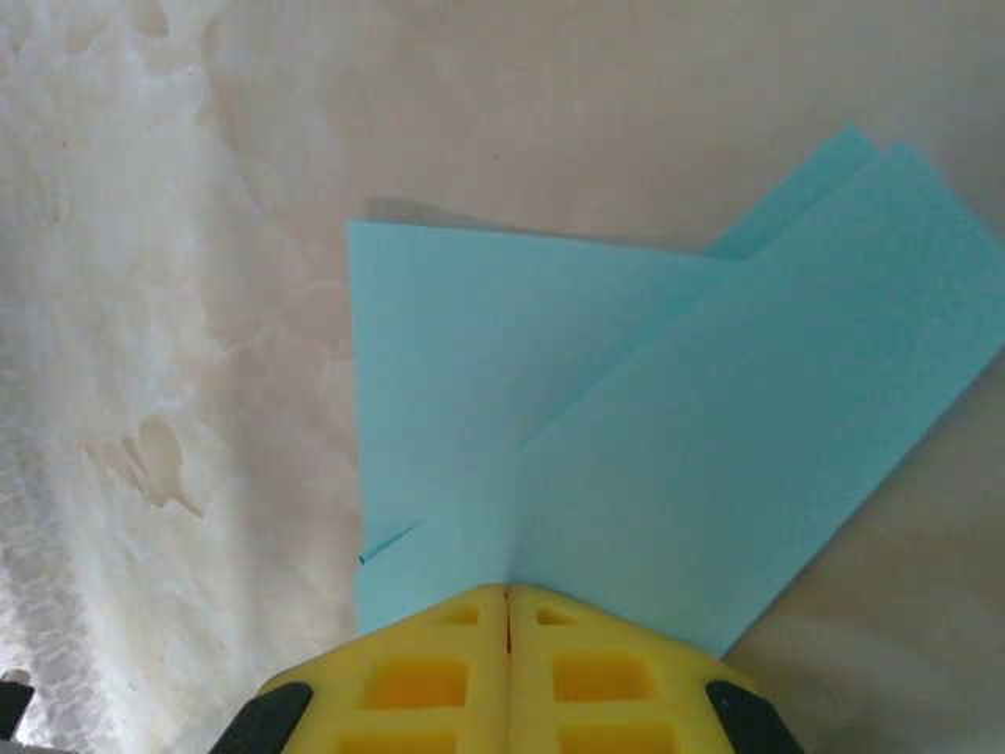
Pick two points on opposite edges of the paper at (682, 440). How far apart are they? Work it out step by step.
Physical size ≈ 2.9 cm
Edge pixels: (622, 365), (792, 577)
Apparent size = √((792 - 622)² + (577 - 365)²) = 272 px
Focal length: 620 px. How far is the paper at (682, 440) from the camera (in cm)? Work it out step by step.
Distance = focal length × physical size / apparent size = 620 × 2.9 / 272 = 6.6 cm
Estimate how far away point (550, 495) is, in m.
0.082
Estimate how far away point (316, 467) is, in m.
0.119
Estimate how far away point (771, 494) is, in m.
0.064
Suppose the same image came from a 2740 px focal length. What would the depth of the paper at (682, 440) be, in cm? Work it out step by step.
Distance = focal length × physical size / apparent size = 2740 × 2.9 / 272 = 29.2 cm
